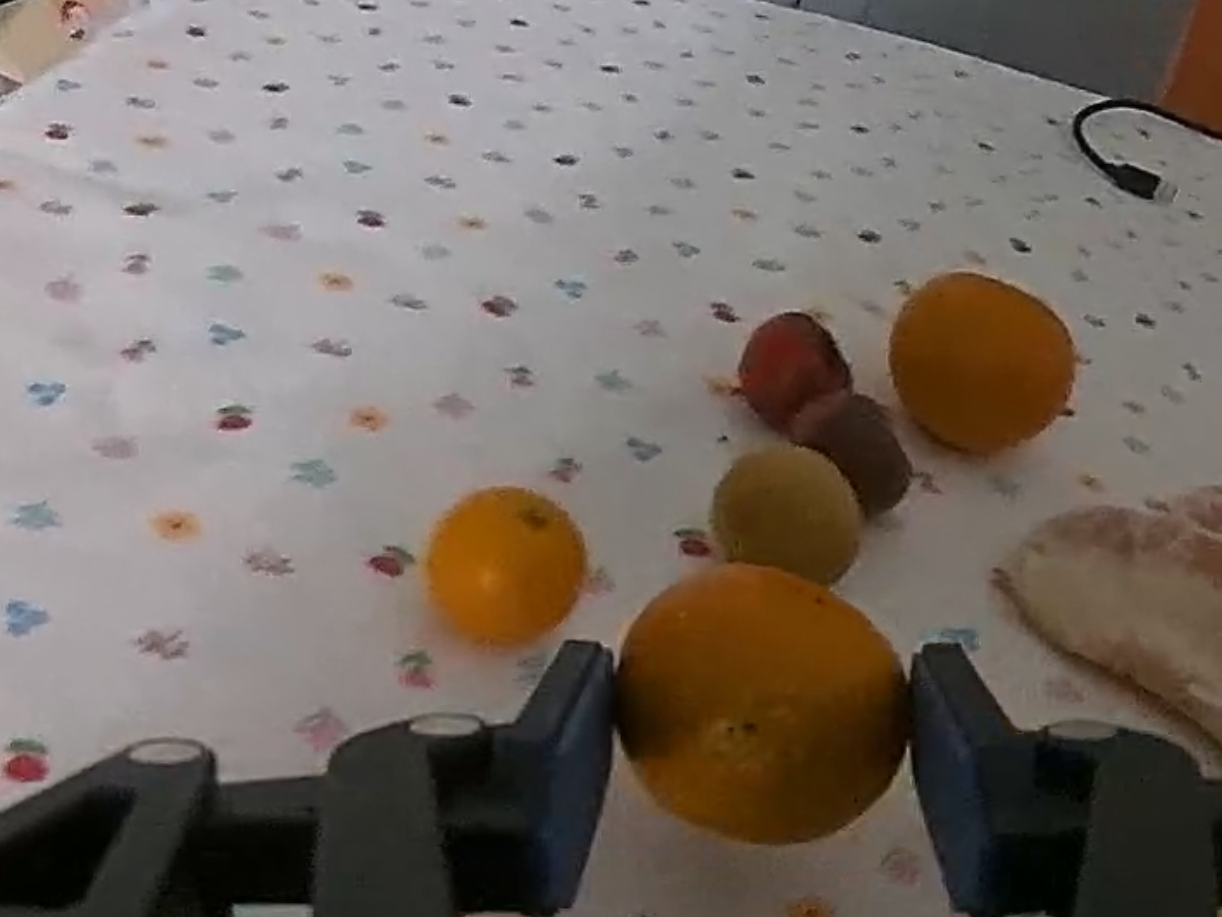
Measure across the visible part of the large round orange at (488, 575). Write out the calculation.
Physical span: about 2.5 cm
Opposite edges: (438, 607), (573, 523)
Span in the image = sqrt((573 - 438)^2 + (607 - 523)^2) = 159 px
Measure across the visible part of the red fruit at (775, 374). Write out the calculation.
Physical span: about 2.2 cm
Opposite edges: (743, 393), (834, 340)
Span in the image = sqrt((834 - 743)^2 + (393 - 340)^2) = 105 px
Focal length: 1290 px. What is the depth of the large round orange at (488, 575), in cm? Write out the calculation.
Distance = focal length * physical span / span in the image = 1290 * 2.5 / 159 = 20.3 cm
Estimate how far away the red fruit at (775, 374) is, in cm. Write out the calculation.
Distance = focal length * physical span / span in the image = 1290 * 2.2 / 105 = 27.0 cm
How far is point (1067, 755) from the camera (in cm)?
10.5
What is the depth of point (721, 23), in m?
0.515
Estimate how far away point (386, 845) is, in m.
0.083
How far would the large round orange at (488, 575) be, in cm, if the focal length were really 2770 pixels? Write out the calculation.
Distance = focal length * physical span / span in the image = 2770 * 2.5 / 159 = 43.6 cm
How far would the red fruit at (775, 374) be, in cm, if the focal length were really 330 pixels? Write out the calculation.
Distance = focal length * physical span / span in the image = 330 * 2.2 / 105 = 6.9 cm
